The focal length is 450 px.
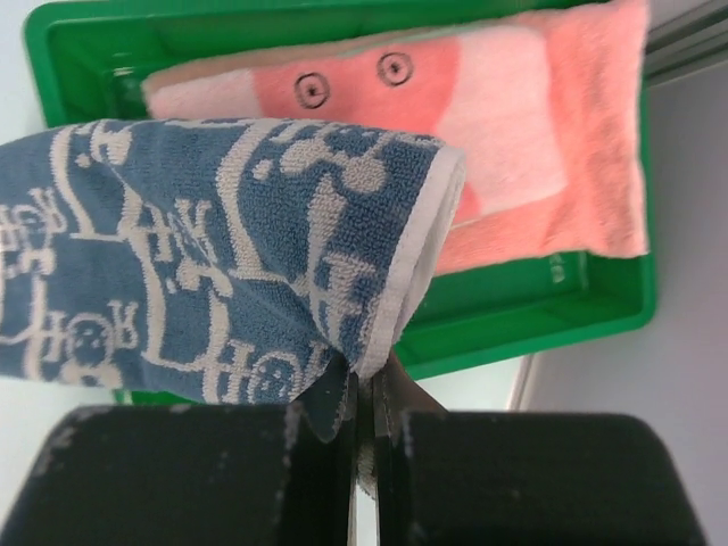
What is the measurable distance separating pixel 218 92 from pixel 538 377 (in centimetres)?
36.7

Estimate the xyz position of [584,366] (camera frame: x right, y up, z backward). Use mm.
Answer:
(190, -91, -376)

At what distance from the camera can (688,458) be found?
0.920 ft

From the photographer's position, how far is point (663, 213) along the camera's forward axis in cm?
33.1

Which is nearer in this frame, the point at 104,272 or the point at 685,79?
the point at 104,272

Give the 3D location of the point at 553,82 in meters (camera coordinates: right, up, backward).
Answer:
(0.128, 0.122, -0.298)

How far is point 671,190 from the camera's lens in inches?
12.91

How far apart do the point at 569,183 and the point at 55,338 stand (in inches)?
13.36

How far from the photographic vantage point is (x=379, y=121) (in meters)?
0.283

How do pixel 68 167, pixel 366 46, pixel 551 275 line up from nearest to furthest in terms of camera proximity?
pixel 68 167
pixel 366 46
pixel 551 275

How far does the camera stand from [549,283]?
362 mm

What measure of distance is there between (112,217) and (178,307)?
2.19 inches

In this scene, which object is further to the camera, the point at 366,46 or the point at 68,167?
the point at 366,46

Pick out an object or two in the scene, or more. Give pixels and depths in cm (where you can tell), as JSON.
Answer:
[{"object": "tray", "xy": [535, 313], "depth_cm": 34.6}, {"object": "blue towel", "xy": [216, 262]}]

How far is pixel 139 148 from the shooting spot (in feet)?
0.629

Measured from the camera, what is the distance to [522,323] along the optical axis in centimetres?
33.7

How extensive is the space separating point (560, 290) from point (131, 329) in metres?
0.316

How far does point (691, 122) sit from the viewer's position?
32.2cm
